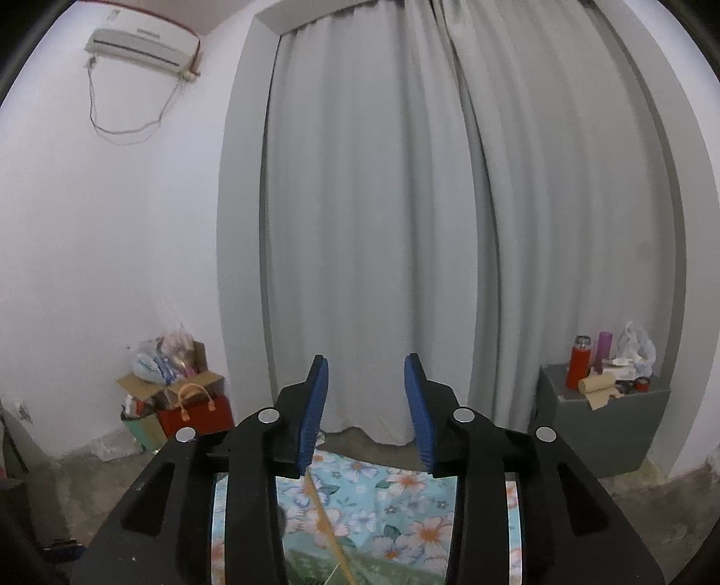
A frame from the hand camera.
Question: Distance from the spot at pixel (266,92) to the spot at pixel (454,340) in centimetres? Format: JSON
Answer: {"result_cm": 166.8}

Question: depth of the spot at pixel (266,92)
[centimetres] Format: JSON
Answer: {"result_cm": 122.0}

Question: Distance of the spot at pixel (183,339) from the lens in centimetres? Format: JSON
Answer: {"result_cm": 119.6}

Question: Seen from the camera, which is farther off, the spot at pixel (400,222) or the spot at pixel (305,243)? Format: JSON
Answer: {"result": "spot at pixel (305,243)"}

Question: Compare the spot at pixel (454,340) with the spot at pixel (158,169): which one is closer to the camera? Format: JSON
Answer: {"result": "spot at pixel (454,340)"}

